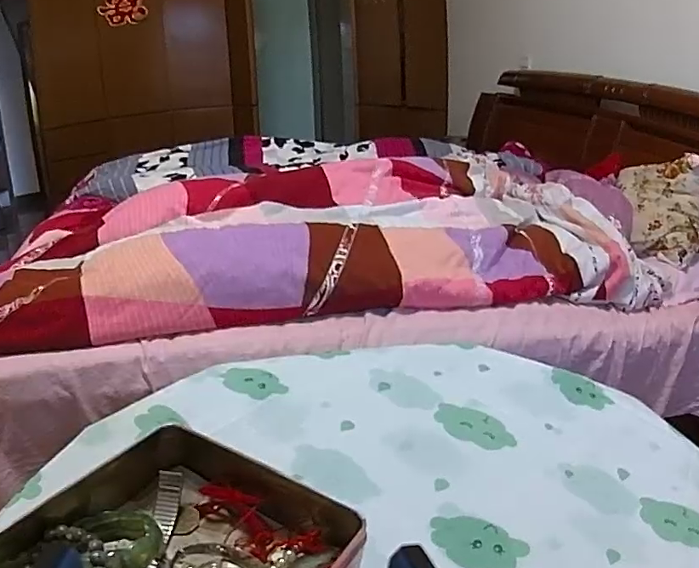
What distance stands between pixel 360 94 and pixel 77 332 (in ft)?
9.238

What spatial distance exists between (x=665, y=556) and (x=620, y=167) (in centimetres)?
169.1

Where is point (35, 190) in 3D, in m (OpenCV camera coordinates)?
(-2.754, -1.014, 4.111)

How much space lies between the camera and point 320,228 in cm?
99.6

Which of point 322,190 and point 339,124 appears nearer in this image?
point 322,190

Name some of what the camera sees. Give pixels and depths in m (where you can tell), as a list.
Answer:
- bed [329,324]: 0.907 m
- round table [542,517]: 0.310 m
- green jade bangle [134,531]

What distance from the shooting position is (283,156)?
205.6 centimetres

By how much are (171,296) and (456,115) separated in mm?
3041

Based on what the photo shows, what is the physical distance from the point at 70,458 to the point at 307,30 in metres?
4.060

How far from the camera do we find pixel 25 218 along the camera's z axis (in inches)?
145.30

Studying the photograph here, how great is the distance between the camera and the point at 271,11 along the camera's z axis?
11.885ft

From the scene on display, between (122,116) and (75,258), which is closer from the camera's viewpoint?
(75,258)

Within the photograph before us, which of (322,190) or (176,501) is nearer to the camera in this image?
(176,501)

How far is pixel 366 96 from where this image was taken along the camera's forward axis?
3.230 m

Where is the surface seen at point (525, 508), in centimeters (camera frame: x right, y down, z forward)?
(12.6, 14.2, 31.9)

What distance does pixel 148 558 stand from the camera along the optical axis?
227 millimetres

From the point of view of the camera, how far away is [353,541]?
233 millimetres

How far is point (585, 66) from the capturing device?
214.7 cm
